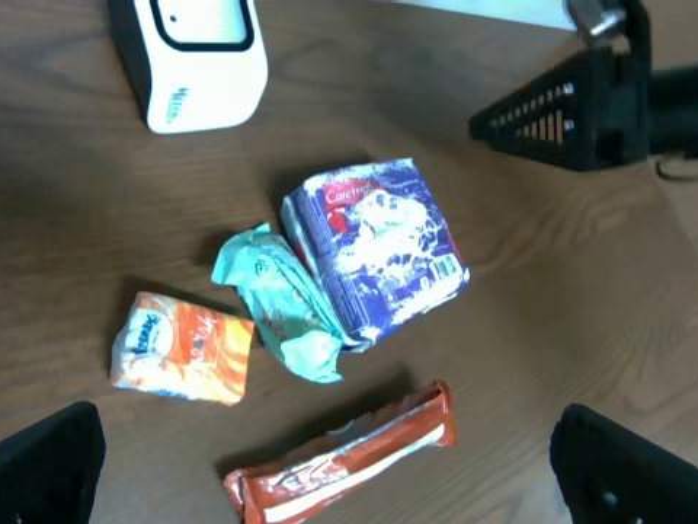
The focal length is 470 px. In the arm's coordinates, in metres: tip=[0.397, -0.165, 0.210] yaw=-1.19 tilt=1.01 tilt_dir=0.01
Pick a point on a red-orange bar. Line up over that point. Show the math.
Red-orange bar: pixel (343, 459)
Spot straight below the gripper: (126, 468)
Offset right in the picture ≈ 0.121 m
Offset up in the picture ≈ 0.007 m
Picture right, in the arm's axes = (cos(yaw), sin(yaw)) = (cos(-1.19), sin(-1.19)) = (0.372, -0.928)
Picture up, in the arm's axes = (-sin(yaw), cos(yaw)) = (0.928, 0.372)
Move = offset right × picture right + offset up × picture up = 0.121 × (0.372, -0.928) + 0.007 × (0.928, 0.372) = (0.052, -0.110) m
Goal = tip + move = (0.397, -0.165) + (0.052, -0.110) = (0.449, -0.275) m
Length of the move = √(0.052² + (-0.110)²) = 0.122 m
Lined up already (within 0.02 m)? 0.122 ≥ 0.02, so no
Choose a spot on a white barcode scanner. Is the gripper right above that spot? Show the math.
White barcode scanner: pixel (194, 57)
Spot straight below the gripper: (126, 468)
Offset right in the picture ≈ -0.015 m, after correcting for the viewing angle (in raw pixels, the point is right of the landing spot)
Offset up in the picture ≈ 0.243 m
Picture right, in the arm's axes = (cos(yaw), sin(yaw)) = (cos(-1.19), sin(-1.19)) = (0.372, -0.928)
Picture up, in the arm's axes = (-sin(yaw), cos(yaw)) = (0.928, 0.372)
Move = offset right × picture right + offset up × picture up = -0.015 × (0.372, -0.928) + 0.243 × (0.928, 0.372) = (0.220, 0.104) m
Goal = tip + move = (0.397, -0.165) + (0.220, 0.104) = (0.617, -0.061) m
Length of the move = √(0.220² + 0.104²) = 0.243 m
Lined up (within 0.02 m)? 0.243 ≥ 0.02, so no
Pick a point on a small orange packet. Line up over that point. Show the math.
Small orange packet: pixel (183, 347)
Spot straight below the gripper: (126, 468)
Offset right in the picture ≈ 0.015 m
Offset up in the picture ≈ 0.063 m
Picture right, in the arm's axes = (cos(yaw), sin(yaw)) = (cos(-1.19), sin(-1.19)) = (0.372, -0.928)
Picture up, in the arm's axes = (-sin(yaw), cos(yaw)) = (0.928, 0.372)
Move = offset right × picture right + offset up × picture up = 0.015 × (0.372, -0.928) + 0.063 × (0.928, 0.372) = (0.064, 0.010) m
Goal = tip + move = (0.397, -0.165) + (0.064, 0.010) = (0.461, -0.155) m
Length of the move = √(0.064² + 0.010²) = 0.065 m
Lined up already (within 0.02 m)? 0.065 ≥ 0.02, so no
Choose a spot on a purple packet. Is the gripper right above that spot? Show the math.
Purple packet: pixel (375, 252)
Spot straight below the gripper: (126, 468)
Offset right in the picture ≈ 0.128 m
Offset up in the picture ≈ 0.139 m
Picture right, in the arm's axes = (cos(yaw), sin(yaw)) = (cos(-1.19), sin(-1.19)) = (0.372, -0.928)
Picture up, in the arm's axes = (-sin(yaw), cos(yaw)) = (0.928, 0.372)
Move = offset right × picture right + offset up × picture up = 0.128 × (0.372, -0.928) + 0.139 × (0.928, 0.372) = (0.177, -0.067) m
Goal = tip + move = (0.397, -0.165) + (0.177, -0.067) = (0.574, -0.232) m
Length of the move = √(0.177² + (-0.067)²) = 0.189 m
Lined up (within 0.02 m)? 0.189 ≥ 0.02, so no
